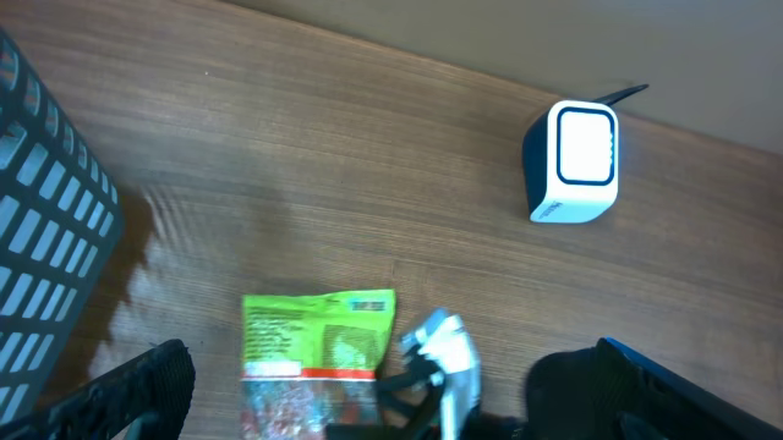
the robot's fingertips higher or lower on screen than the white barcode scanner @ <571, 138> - Lower.
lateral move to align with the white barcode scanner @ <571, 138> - 19.6 centimeters right.
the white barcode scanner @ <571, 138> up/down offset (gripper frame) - 3.6 centimeters down.
